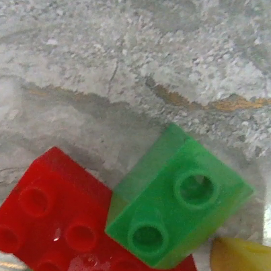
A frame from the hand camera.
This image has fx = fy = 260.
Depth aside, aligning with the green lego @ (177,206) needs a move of 1.7 cm to the right and 3.4 cm up.
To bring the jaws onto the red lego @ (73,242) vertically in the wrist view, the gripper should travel 1.7 cm up.
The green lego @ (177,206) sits 6.2 cm from the camera.
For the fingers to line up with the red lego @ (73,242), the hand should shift 0.9 cm to the left.
